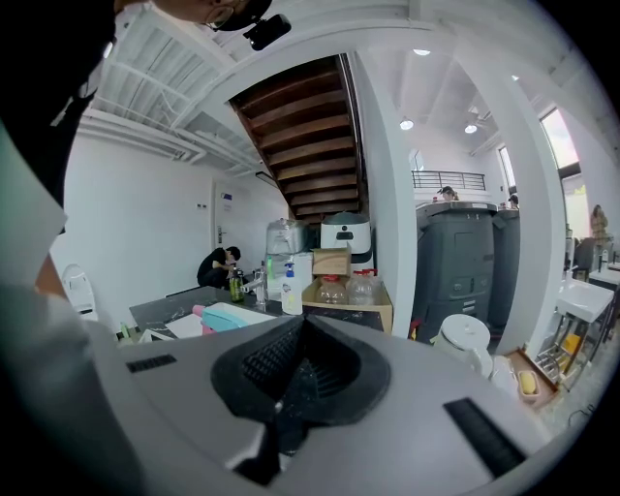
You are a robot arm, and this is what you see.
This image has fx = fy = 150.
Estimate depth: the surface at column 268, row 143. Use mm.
1630

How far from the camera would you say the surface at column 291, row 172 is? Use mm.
2043

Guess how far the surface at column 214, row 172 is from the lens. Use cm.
239.1

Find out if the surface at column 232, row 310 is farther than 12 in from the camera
yes

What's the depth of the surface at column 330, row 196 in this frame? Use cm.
232.2

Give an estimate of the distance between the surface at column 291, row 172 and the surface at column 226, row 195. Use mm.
1581

